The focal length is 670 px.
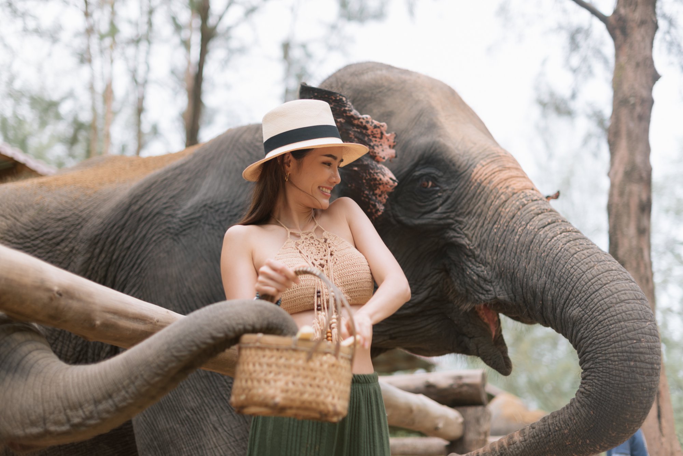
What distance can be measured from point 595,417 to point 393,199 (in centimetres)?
136

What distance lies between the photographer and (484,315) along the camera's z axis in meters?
3.11

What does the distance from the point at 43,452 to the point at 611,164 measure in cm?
348

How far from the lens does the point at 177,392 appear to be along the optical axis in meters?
2.85

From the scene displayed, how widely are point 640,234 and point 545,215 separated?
1.44 metres

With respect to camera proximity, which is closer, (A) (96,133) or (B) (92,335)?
(B) (92,335)

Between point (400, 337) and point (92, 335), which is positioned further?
point (400, 337)

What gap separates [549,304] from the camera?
100 inches

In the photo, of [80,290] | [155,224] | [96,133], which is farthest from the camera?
[96,133]

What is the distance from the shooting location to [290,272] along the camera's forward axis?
1610 millimetres

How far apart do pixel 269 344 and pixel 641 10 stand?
3714mm

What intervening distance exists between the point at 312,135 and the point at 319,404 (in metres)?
0.88

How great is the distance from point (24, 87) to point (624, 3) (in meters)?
11.4

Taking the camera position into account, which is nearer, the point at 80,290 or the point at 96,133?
the point at 80,290

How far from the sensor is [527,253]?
2668mm

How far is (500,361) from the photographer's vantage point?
321 cm

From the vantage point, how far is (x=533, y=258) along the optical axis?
8.64ft

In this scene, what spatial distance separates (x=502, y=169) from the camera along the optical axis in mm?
2979

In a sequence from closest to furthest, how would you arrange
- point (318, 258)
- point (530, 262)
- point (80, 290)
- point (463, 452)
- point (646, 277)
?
point (80, 290) → point (318, 258) → point (530, 262) → point (646, 277) → point (463, 452)

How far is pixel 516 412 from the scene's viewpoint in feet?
30.3

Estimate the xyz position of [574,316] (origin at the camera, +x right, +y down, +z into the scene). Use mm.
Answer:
(830, 315, 2406)

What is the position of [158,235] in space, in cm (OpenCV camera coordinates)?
(-85, 3, 312)

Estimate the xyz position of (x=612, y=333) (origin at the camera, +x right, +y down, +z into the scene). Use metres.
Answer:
(0.90, 0.35, 2.25)
